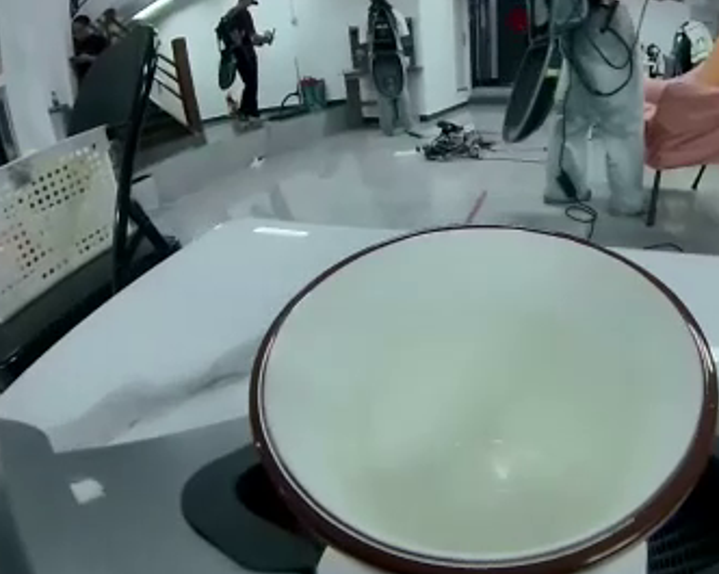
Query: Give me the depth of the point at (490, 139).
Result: 239.7 centimetres or so.
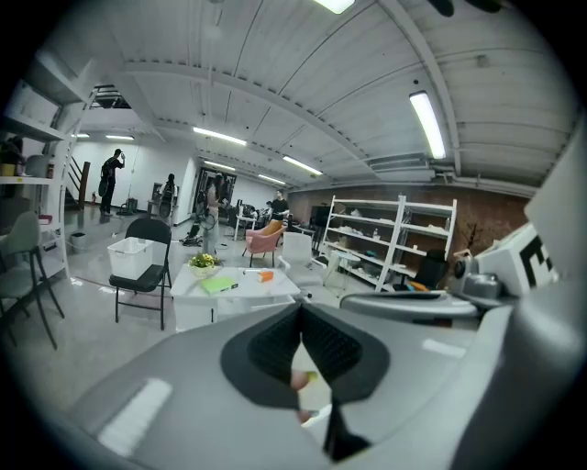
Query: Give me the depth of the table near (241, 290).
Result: 96.0 centimetres or so.
